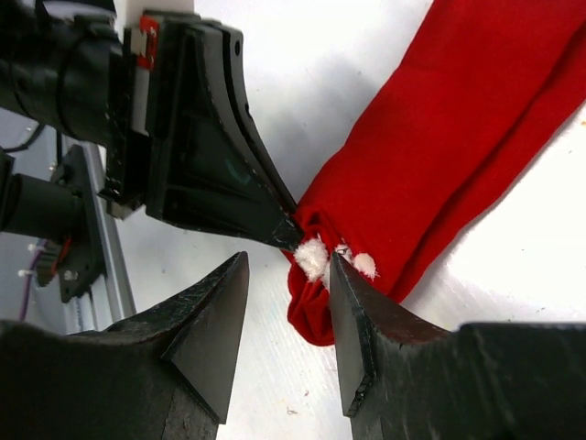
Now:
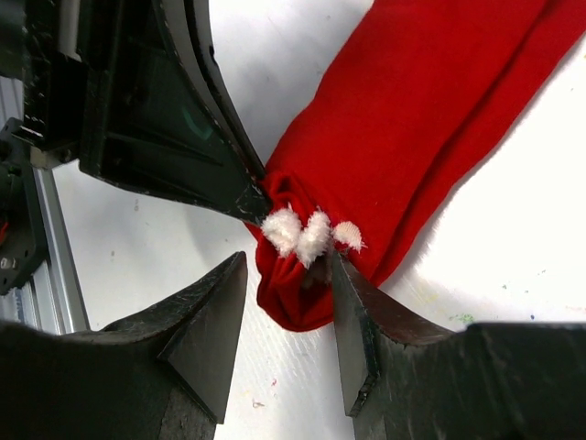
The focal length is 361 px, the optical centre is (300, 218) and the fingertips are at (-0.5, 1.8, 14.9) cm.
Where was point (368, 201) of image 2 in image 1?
[384, 238]
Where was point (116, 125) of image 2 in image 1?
[174, 177]
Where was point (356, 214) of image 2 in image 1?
[373, 248]
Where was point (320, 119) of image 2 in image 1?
[348, 163]
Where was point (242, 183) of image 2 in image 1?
[277, 218]
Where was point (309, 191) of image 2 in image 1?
[336, 225]
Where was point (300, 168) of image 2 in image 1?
[328, 205]
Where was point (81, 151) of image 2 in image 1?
[146, 199]
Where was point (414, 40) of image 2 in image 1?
[434, 103]
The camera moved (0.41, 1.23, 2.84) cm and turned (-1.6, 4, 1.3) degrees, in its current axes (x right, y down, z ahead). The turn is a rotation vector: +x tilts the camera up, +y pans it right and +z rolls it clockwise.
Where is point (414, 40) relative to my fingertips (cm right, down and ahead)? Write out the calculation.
Same point in image 1: (434, 103)
Lens distortion: small
Without the rotation = (434, 103) rotated by (1.6, -4, -1.3) degrees = (404, 92)
Shift in y = 92 - 40 = 52 px
Pixels from centre = 92 - 218 = -126 px
Depth = (focal length × move down - pixels from centre × move ahead) / shift = (361 × 1.23 - (-126) × 2.84) / 52 = (444.03 - (-357.84)) / 52 = 801.87 / 52 = 15.4 cm
Right of the camera = (x - centre x) × depth / focal length = (414 - 300) × 15.4 / 361 = 4.9 cm
Down from the camera = (y - centre y) × depth / focal length = (40 - 218) × 15.4 / 361 = -7.6 cm
Offset = (right, down, depth) - fingertips = (4.9, -7.6, 15.4) - (-0.5, 1.8, 14.9) = (5.4, -9.4, 0.5) cm
If I closed now, would that point be between the fingertips? no
